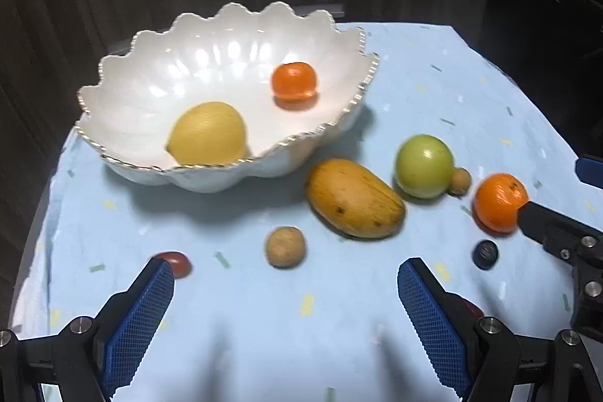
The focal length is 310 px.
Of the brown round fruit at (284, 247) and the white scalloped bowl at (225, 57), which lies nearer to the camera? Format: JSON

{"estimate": "brown round fruit"}

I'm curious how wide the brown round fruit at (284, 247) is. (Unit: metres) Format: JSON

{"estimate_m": 0.026}

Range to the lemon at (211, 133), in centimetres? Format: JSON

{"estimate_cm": 21.8}

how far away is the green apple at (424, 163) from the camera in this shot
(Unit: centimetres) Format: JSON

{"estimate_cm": 20.9}

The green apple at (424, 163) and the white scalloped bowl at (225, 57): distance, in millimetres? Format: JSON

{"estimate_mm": 274}

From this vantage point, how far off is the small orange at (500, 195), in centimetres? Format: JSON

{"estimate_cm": 18.9}

